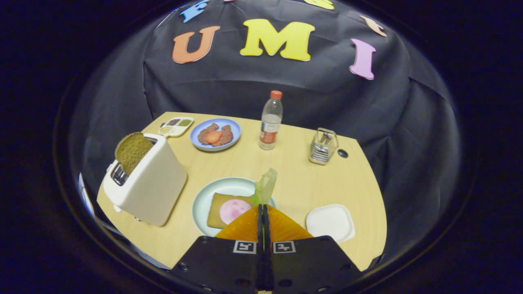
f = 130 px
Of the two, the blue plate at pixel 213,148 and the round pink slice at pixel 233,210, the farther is the blue plate.
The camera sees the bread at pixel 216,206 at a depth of 10.2 in.
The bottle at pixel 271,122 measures 2.4 in across.
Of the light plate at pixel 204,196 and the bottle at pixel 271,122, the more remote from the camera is the bottle.
